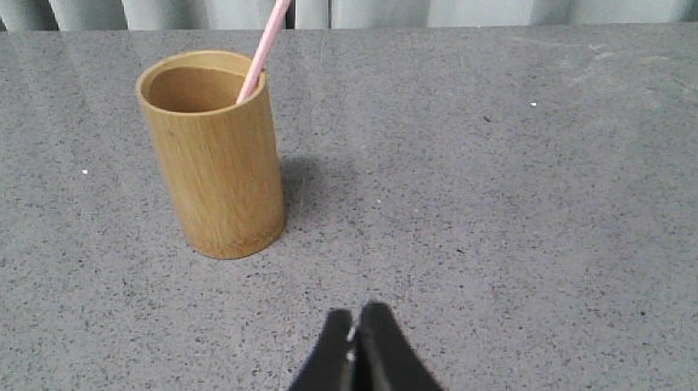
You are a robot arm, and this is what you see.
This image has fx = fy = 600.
Taken left-right from the claw, the tall tan bamboo cup at column 214, row 142 is located 0.090 meters to the left.
For the fingertips to be even with the tall tan bamboo cup at column 214, row 142, the arm must advance 0.253 meters.
